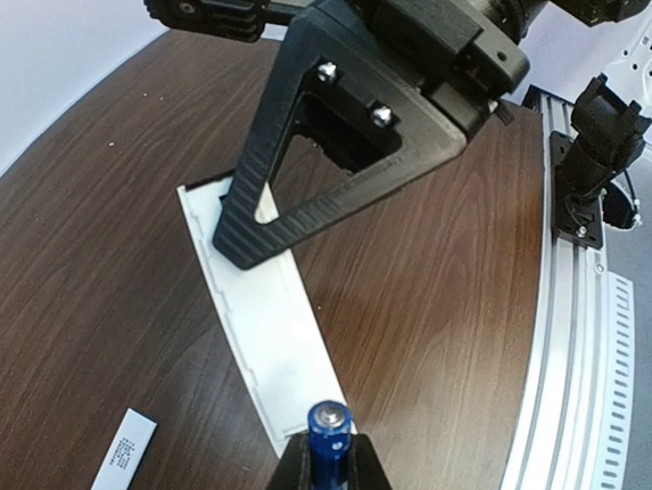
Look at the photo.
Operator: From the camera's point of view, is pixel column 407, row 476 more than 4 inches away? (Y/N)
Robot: Y
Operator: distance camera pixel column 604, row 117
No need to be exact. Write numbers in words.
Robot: Twelve inches
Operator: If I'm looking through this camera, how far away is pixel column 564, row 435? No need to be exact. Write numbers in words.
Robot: Ten inches
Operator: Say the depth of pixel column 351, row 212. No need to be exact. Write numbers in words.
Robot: Four inches
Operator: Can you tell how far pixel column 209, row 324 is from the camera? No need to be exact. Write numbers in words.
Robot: Twelve inches
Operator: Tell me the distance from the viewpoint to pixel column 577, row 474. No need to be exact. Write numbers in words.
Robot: Nine inches
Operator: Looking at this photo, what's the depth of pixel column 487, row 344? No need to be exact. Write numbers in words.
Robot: Twelve inches
